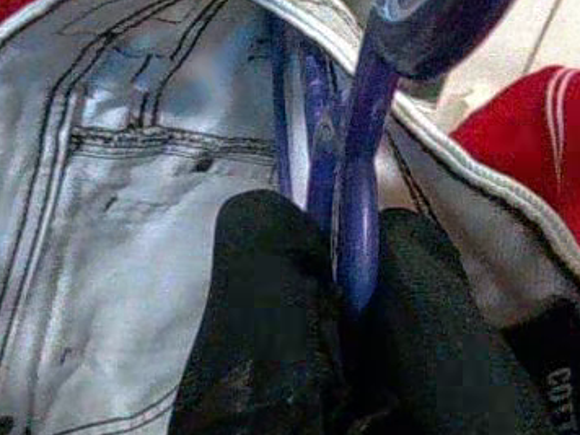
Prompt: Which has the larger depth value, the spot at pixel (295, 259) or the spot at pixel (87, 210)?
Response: spot at pixel (87, 210)

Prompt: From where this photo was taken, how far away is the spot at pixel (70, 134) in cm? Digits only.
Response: 15.8

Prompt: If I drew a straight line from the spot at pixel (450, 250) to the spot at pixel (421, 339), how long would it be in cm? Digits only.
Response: 2.1

